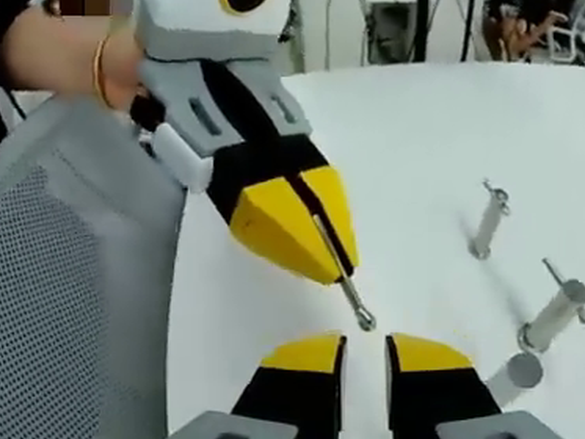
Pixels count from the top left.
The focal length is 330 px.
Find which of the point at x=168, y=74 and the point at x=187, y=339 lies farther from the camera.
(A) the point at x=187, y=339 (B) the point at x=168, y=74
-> (A)
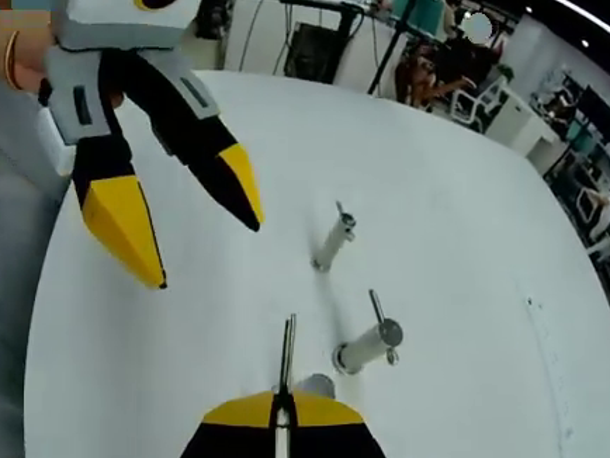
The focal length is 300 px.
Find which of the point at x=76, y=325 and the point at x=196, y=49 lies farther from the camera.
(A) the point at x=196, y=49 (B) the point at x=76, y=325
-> (A)
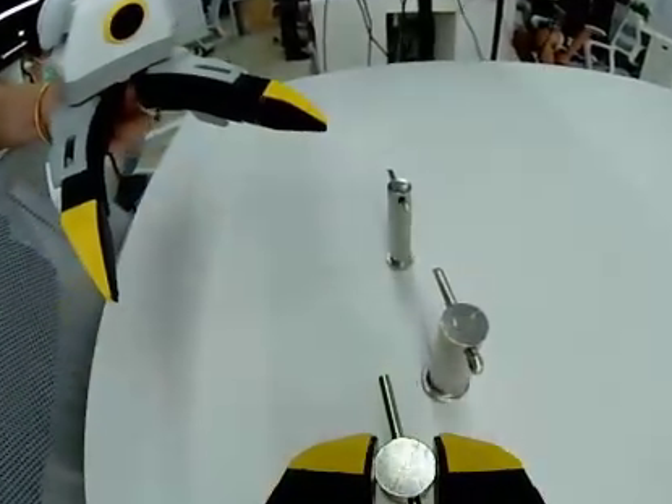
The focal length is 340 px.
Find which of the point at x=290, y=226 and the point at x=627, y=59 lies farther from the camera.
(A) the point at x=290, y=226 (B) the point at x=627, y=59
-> (B)
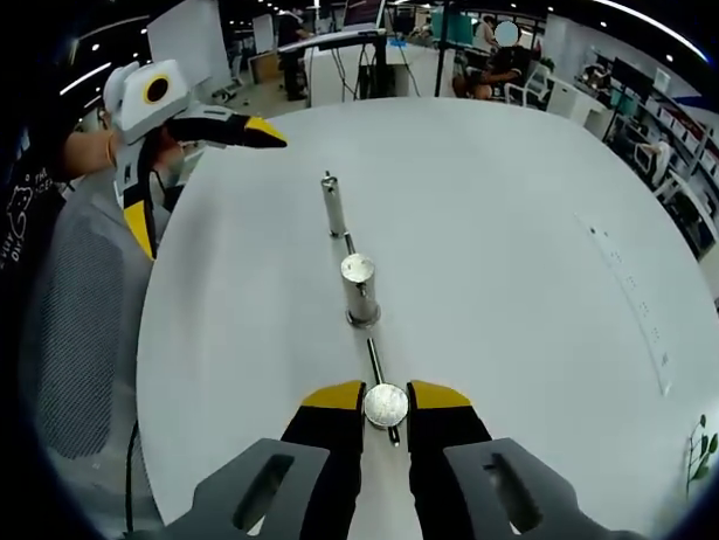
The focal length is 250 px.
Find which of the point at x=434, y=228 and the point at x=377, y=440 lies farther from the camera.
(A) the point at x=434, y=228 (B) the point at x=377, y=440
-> (A)
